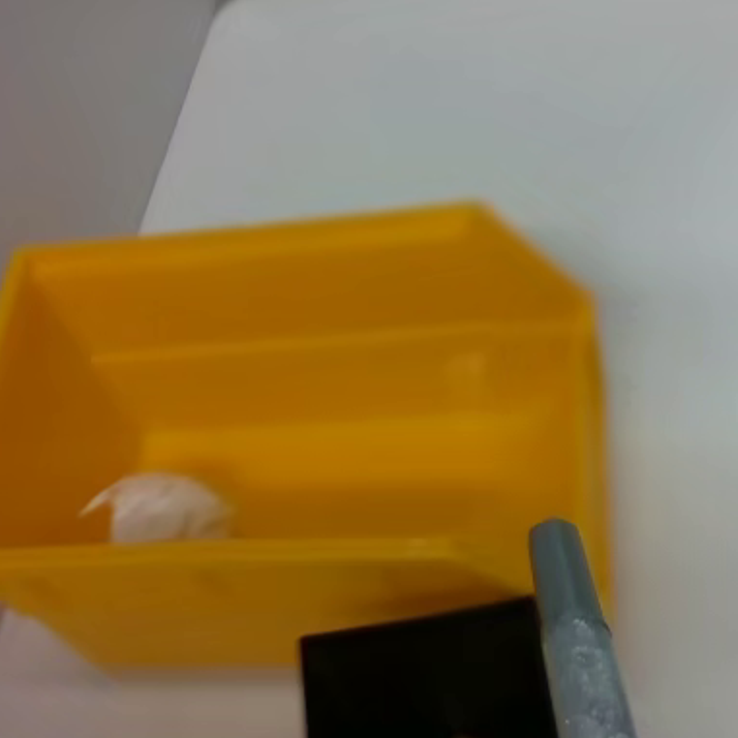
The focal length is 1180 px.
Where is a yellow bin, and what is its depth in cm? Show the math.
Position in the image: (376, 382)
Endpoints: (231, 231), (274, 663)
Span in the image = √((274 − 231)² + (663 − 231)²) = 434 px
Physical span ≈ 16.5 cm
Depth = focal length × physical span ÷ span in the image = 1180 × 16.5 ÷ 434 = 44.9 cm
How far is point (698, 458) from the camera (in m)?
0.470
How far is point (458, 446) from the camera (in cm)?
49.6
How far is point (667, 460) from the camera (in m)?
0.473
